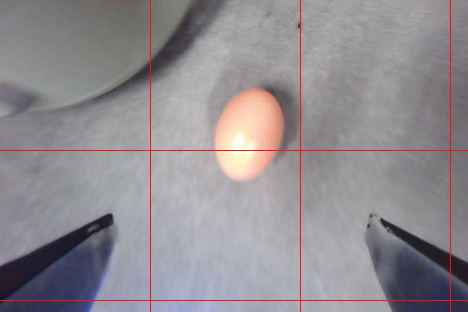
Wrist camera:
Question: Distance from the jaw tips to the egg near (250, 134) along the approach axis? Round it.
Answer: 10 centimetres

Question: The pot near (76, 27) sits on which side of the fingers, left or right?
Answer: left

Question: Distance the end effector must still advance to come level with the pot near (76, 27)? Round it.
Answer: 8 centimetres

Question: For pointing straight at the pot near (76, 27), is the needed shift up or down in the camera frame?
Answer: up

